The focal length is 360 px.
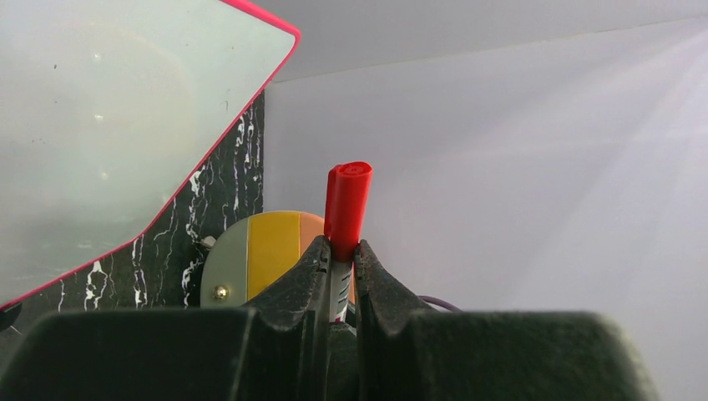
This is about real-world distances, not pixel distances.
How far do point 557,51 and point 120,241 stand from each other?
847mm

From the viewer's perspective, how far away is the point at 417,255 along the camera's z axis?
2.403 ft

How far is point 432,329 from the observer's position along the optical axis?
3.2cm

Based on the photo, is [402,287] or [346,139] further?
[346,139]

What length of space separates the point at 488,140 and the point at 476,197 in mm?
122

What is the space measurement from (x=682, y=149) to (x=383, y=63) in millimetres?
603

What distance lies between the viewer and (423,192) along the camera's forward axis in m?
0.76

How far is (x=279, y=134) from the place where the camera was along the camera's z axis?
86.4 centimetres

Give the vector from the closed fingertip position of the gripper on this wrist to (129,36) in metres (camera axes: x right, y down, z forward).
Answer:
(-0.095, -0.092, 0.010)

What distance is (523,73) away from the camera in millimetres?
752

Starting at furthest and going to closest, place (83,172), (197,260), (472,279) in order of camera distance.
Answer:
(472,279) → (197,260) → (83,172)

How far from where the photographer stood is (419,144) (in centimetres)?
77.8

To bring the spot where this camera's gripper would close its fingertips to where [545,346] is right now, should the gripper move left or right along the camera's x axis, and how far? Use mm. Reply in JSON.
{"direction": "right", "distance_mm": 20}

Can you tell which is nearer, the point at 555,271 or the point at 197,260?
the point at 197,260

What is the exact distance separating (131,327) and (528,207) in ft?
2.51

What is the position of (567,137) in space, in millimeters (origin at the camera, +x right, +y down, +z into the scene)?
(433, -131, 705)

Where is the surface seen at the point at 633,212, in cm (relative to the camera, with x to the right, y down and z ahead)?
(52.2, 1.5, 65.1)

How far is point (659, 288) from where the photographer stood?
620 mm

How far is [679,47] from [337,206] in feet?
2.96

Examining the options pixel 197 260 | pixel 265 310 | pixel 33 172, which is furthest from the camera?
pixel 197 260

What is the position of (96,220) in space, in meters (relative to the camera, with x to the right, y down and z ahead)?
(-0.197, 0.013, 0.280)

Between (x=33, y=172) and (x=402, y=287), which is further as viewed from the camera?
(x=33, y=172)

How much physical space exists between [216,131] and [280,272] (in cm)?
23.4

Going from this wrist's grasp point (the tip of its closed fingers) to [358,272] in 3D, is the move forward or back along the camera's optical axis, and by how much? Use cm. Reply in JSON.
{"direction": "back", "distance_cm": 4.5}

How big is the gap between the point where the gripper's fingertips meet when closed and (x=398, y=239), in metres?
0.61

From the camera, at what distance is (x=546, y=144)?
714 mm

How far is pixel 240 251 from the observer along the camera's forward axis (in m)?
0.53
